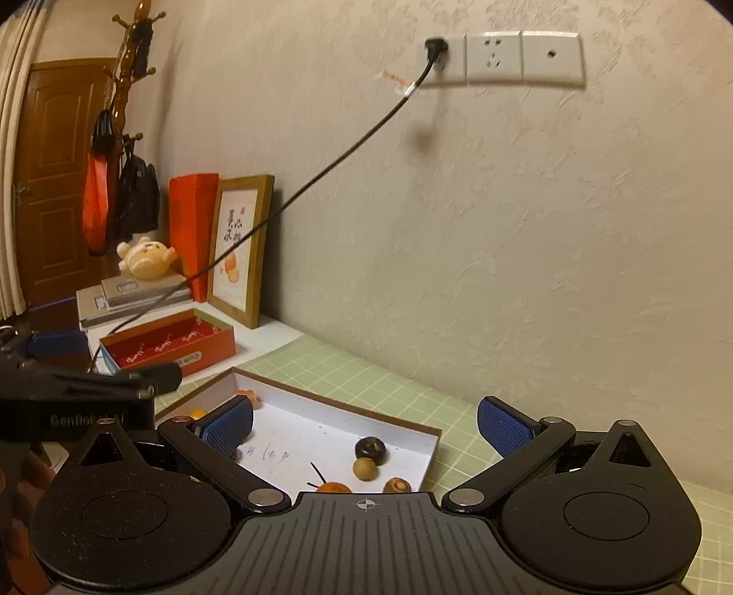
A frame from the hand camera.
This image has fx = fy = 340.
From where the picture was taken, pixel (325,359) is about 25 inches away.
Measured from the camera, pixel (545,212) is 16 inches away.
From the lens, pixel (242,276) is about 30 inches away.
